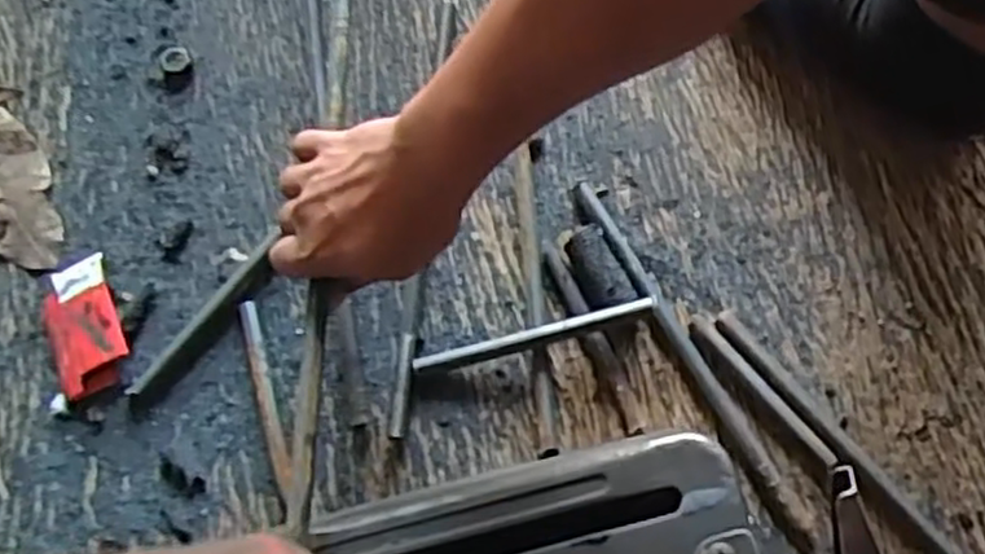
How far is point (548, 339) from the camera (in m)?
0.537
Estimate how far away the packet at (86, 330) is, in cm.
55.2
